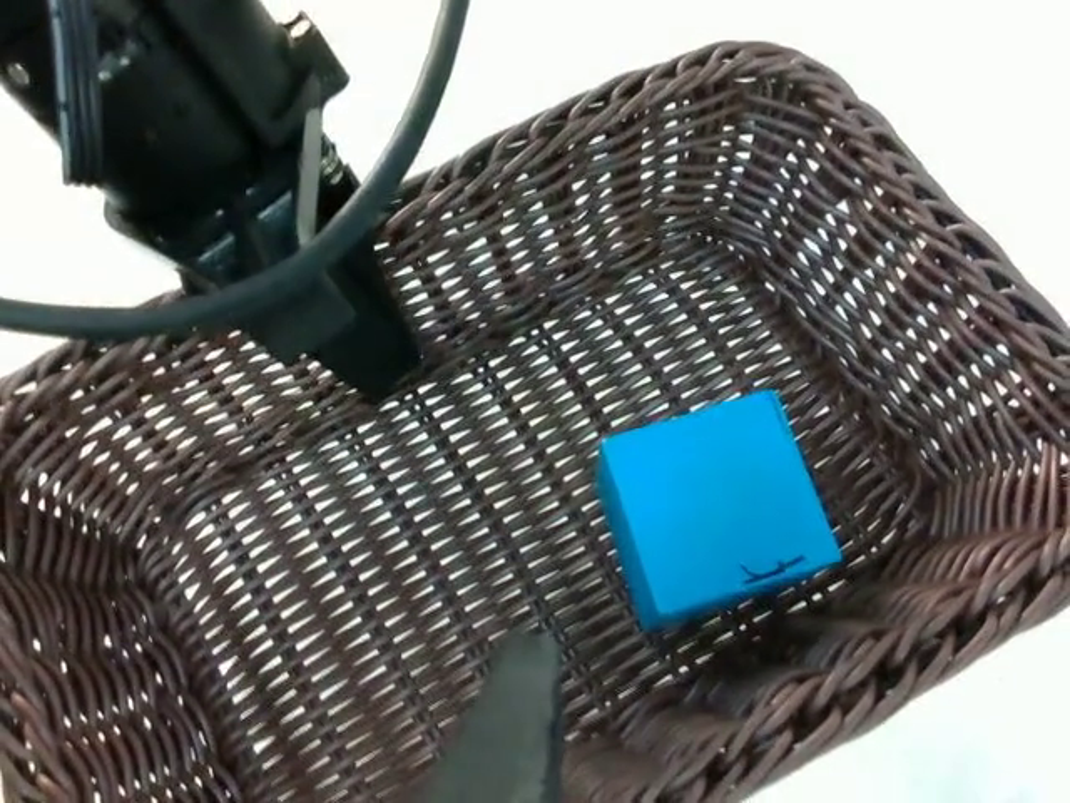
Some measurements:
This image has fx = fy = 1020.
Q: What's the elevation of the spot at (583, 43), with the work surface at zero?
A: It's 0.0 cm up.
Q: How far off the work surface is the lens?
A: The camera is at 41.5 cm.
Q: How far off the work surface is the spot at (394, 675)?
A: It's 2.3 cm up.
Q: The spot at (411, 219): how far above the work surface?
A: Its height is 12.7 cm.
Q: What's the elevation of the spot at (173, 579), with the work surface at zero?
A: Its height is 3.1 cm.
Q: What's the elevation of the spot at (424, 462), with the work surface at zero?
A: Its height is 2.6 cm.
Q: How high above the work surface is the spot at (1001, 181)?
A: It's 0.0 cm up.
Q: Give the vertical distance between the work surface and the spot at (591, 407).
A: Its height is 2.9 cm.
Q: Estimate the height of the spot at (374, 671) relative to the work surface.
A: It's 2.3 cm up.
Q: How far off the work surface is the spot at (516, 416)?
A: Its height is 2.8 cm.
